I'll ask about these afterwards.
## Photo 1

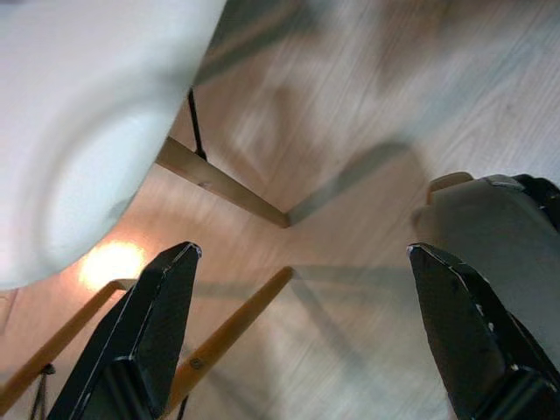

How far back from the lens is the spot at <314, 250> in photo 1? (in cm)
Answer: 56.0
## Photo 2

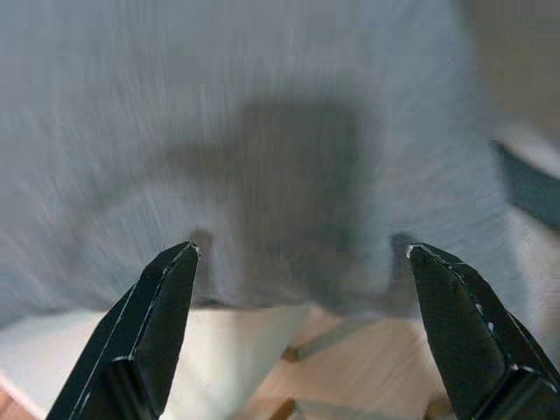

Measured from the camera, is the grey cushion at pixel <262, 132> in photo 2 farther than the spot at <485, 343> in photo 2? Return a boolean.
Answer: true
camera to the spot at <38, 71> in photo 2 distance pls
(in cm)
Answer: 13.8
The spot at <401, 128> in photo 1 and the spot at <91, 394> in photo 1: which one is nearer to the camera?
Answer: spot at <91, 394> in photo 1
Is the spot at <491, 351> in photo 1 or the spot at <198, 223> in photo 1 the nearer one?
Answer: spot at <491, 351> in photo 1
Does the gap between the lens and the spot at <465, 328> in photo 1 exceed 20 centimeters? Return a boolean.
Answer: false
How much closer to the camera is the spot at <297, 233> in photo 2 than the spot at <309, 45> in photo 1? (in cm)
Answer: 41.9
